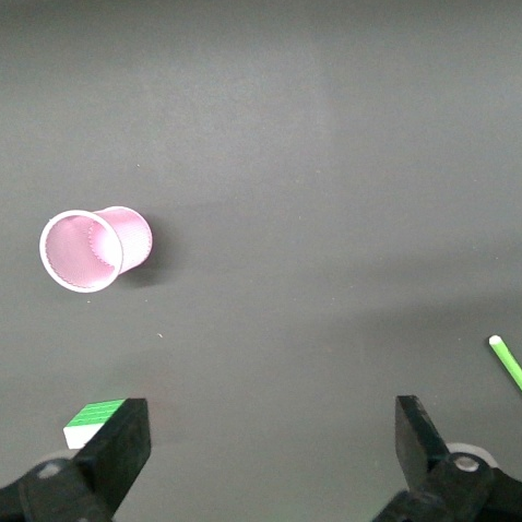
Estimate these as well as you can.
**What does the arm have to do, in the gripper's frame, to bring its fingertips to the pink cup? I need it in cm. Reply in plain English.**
Shift 24.3 cm to the left, 5.2 cm up and 33.9 cm forward.

